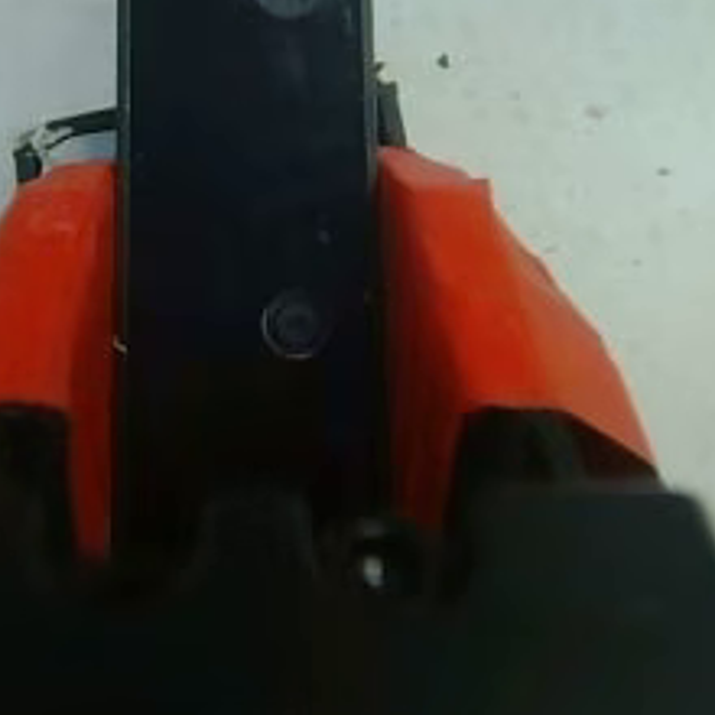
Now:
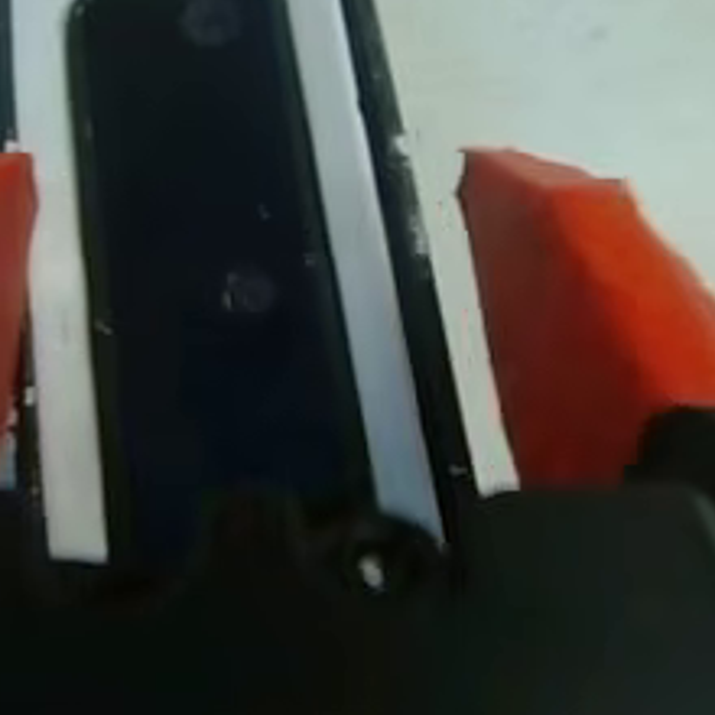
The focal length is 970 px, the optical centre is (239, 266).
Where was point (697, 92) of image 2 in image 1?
out of view
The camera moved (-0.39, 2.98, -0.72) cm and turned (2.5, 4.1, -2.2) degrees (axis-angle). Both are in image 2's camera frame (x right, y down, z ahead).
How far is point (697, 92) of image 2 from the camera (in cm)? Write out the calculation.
Match in image 1: out of view, so can't triangulate
Depth by eye ≈ 14.5 cm
